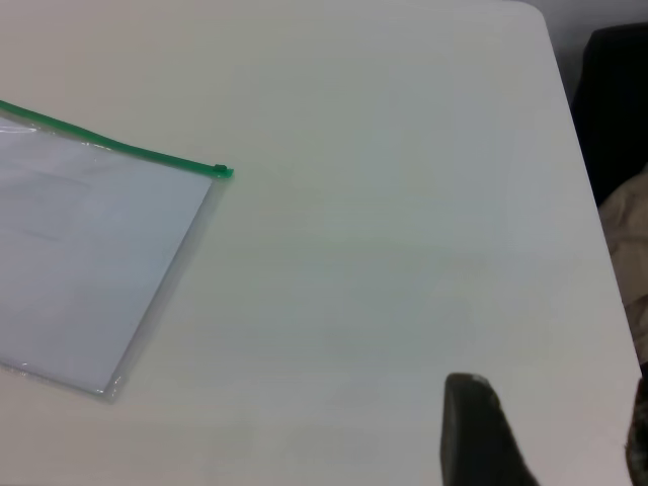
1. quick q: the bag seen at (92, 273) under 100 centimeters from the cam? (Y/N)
Y
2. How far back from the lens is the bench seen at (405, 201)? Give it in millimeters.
576
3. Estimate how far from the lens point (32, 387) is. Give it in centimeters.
47.3
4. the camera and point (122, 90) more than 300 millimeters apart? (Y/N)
Y
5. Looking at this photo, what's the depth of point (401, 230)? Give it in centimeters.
56.0
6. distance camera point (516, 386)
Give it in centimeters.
49.0
